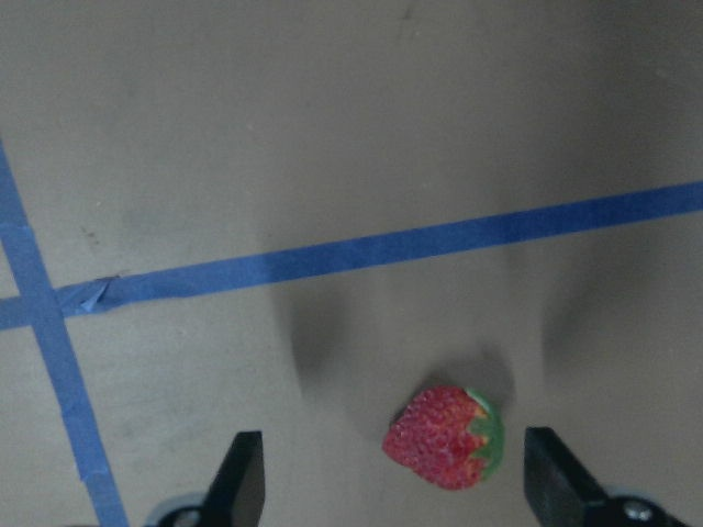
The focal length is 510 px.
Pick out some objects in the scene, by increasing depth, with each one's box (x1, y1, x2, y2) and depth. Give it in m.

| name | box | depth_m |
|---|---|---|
| red strawberry | [382, 386, 503, 490] | 0.155 |
| blue tape | [0, 144, 129, 527] | 0.158 |
| blue tape | [0, 182, 703, 329] | 0.159 |

